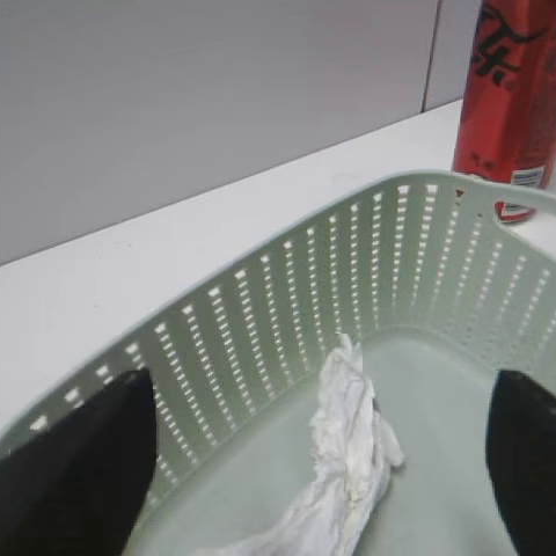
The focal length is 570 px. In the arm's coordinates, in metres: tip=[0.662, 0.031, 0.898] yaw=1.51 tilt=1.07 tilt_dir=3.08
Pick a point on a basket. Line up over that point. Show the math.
Basket: at (411, 266)
Spot straight below the gripper: below the picture
Gap right in the picture ≈ 0.048 m
Gap up in the picture ≈ 0.127 m
Picture right, in the arm's axes = (cos(yaw), sin(yaw)) = (cos(1.51), sin(1.51)) = (0.061, 0.998)
Picture up, in the arm's axes = (-sin(yaw), cos(yaw)) = (-0.998, 0.061)
Move = gap right * picture right + gap up * picture up = 0.048 * (0.061, 0.998) + 0.127 * (-0.998, 0.061) = (-0.124, 0.056) m
Goal = tip + move = (0.662, 0.031) + (-0.124, 0.056) = (0.538, 0.087) m
Distance to move = sqrt((-0.124)^2 + 0.056^2) = 0.136 m
Already lined up (within 0.02 m)? 0.136 >= 0.02, so no
